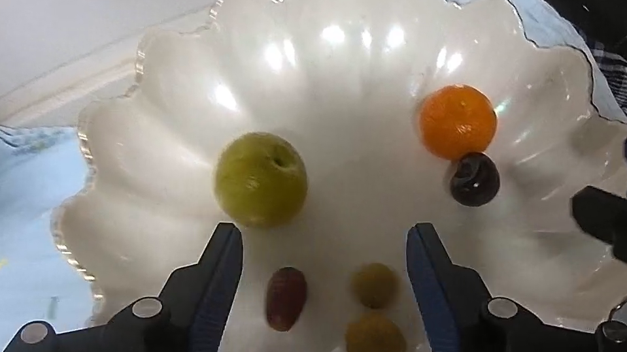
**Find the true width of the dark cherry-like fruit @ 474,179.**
My estimate is 1.1 in.

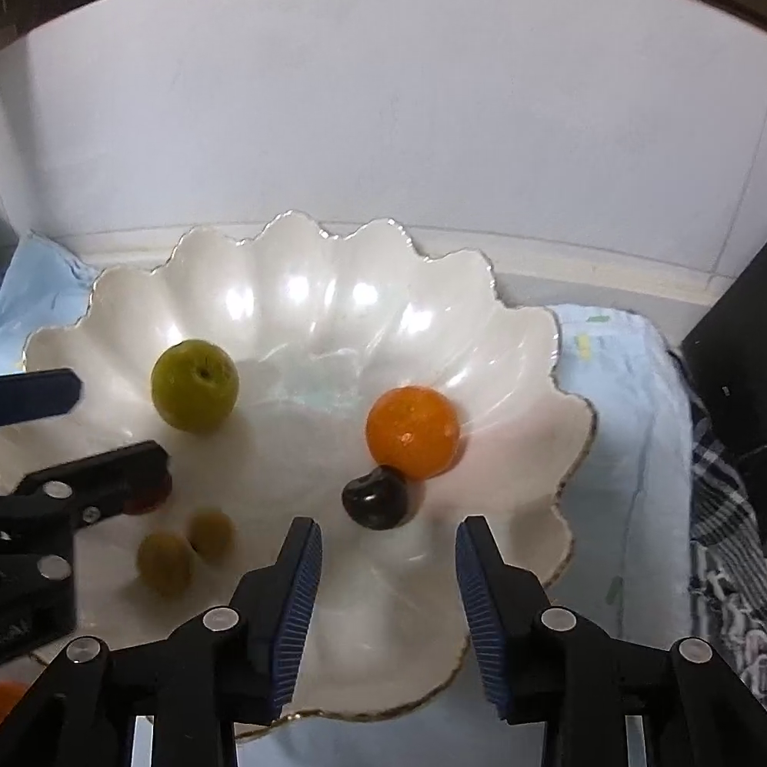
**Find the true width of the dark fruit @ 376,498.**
My estimate is 1.2 in.

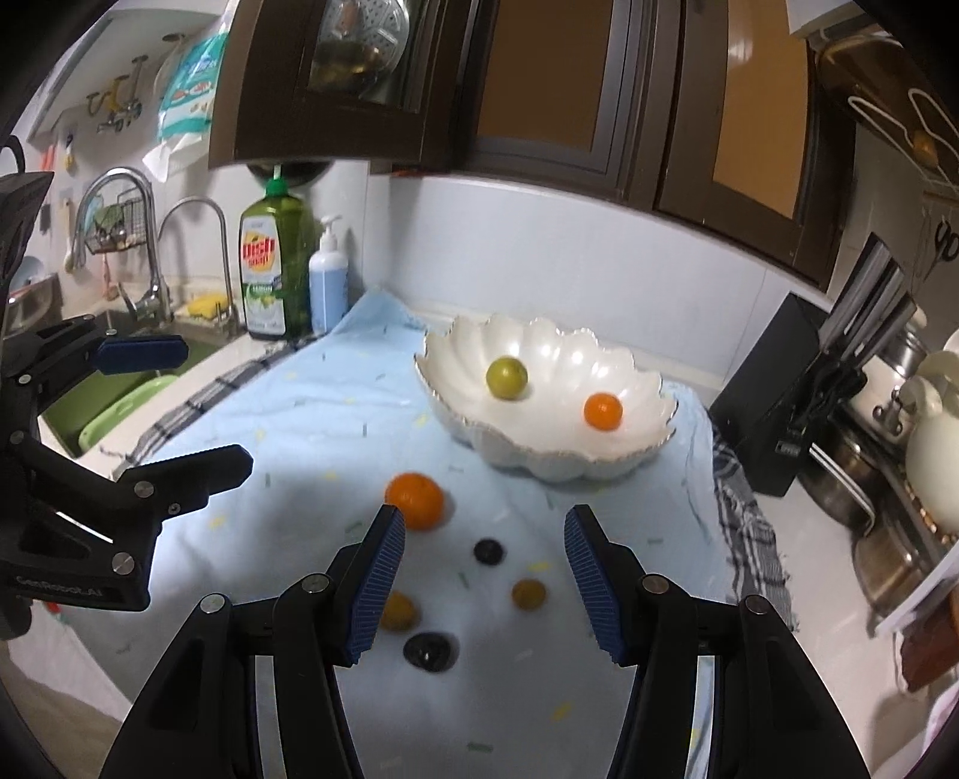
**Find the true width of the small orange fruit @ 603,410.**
My estimate is 1.8 in.

